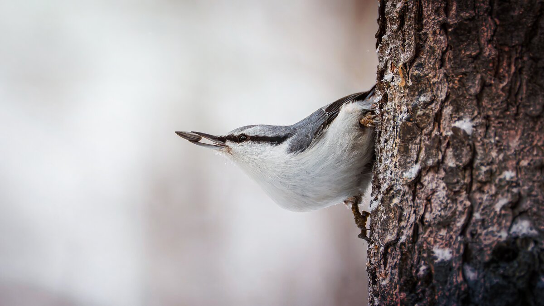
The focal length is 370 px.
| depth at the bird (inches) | 7.6 |
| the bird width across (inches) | 2.0 |
